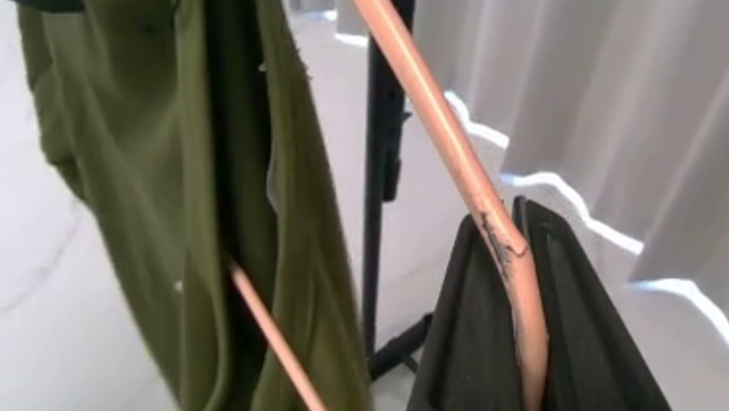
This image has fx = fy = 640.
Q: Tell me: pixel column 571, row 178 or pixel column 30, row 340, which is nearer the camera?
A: pixel column 30, row 340
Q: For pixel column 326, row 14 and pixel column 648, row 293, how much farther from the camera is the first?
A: Pixel column 326, row 14 sits 67 centimeters further back.
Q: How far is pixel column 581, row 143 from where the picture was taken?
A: It's 141 centimeters away.
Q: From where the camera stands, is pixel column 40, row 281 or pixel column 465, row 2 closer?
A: Pixel column 40, row 281, I think.
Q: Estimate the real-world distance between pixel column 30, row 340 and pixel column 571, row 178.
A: ~115 centimeters
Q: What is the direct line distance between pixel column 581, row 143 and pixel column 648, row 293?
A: They're about 37 centimeters apart.
